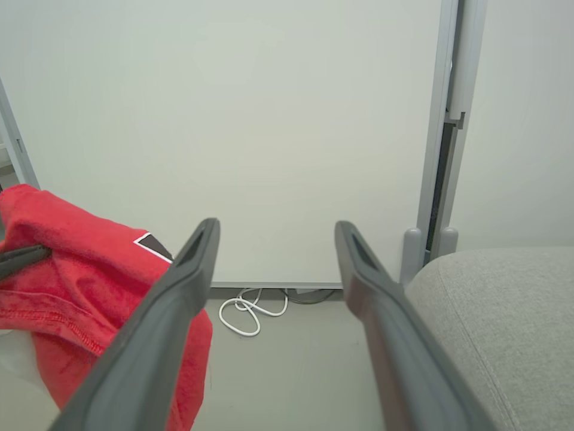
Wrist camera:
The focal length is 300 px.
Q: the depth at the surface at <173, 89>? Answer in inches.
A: I'd say 24.3 inches.
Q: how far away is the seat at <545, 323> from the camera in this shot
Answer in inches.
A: Roughly 10.8 inches from the viewpoint.
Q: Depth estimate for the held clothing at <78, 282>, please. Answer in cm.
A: Somewhere near 17.8 centimeters.
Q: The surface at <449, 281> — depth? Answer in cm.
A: It's about 37.8 centimeters away.
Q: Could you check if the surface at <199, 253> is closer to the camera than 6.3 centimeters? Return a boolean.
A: False
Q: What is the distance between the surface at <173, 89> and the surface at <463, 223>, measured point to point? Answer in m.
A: My estimate is 0.721 meters.
